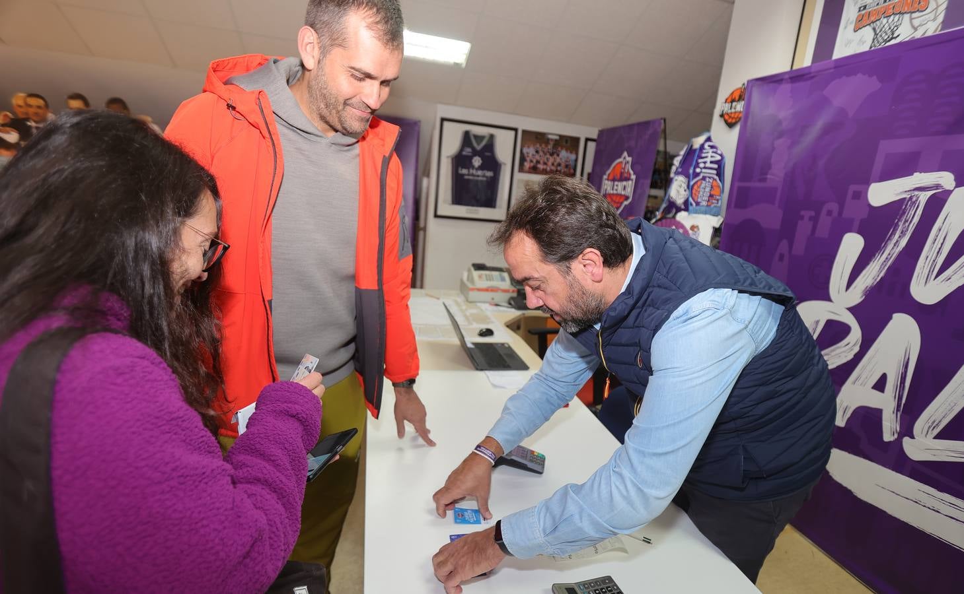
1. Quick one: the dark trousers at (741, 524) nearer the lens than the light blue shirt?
no
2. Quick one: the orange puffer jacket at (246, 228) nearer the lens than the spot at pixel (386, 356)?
yes
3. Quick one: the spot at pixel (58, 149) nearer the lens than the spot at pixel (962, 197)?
yes
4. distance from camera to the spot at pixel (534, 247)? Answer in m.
roughly 1.14 metres
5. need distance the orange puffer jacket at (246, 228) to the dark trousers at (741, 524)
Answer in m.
roughly 1.32 metres
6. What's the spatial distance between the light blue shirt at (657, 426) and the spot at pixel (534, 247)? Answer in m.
roughly 0.43 metres
